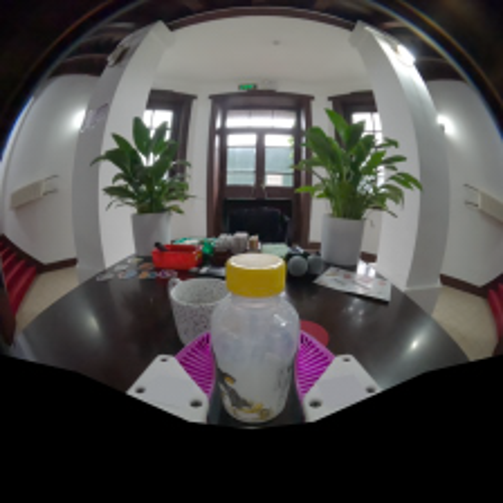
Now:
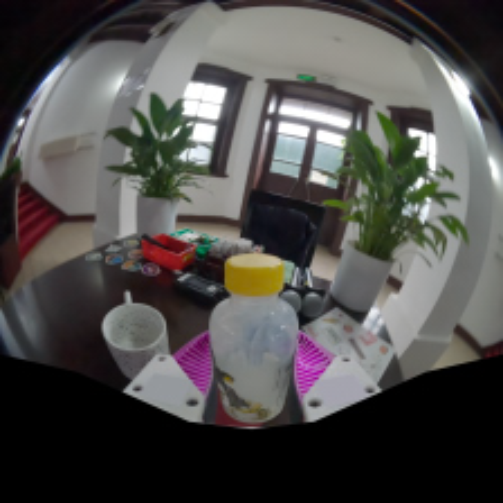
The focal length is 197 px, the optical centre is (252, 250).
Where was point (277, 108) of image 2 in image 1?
[223, 122]
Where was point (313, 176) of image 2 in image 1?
[268, 180]
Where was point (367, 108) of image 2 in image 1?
[309, 104]
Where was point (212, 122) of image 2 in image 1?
hidden
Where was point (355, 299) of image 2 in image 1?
[344, 257]
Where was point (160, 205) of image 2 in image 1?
[157, 219]
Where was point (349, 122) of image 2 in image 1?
[293, 121]
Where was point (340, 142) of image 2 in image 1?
[287, 142]
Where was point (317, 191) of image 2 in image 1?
[274, 193]
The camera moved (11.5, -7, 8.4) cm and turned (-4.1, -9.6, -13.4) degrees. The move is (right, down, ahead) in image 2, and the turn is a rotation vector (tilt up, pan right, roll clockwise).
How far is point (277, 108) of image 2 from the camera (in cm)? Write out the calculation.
In image 1: (223, 122)
Lens distortion: too large to triangulate
Depth by eye ≈ 293.0 cm
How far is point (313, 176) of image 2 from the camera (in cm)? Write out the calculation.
In image 1: (268, 180)
Lens distortion: too large to triangulate
Depth by eye ≈ 321.2 cm
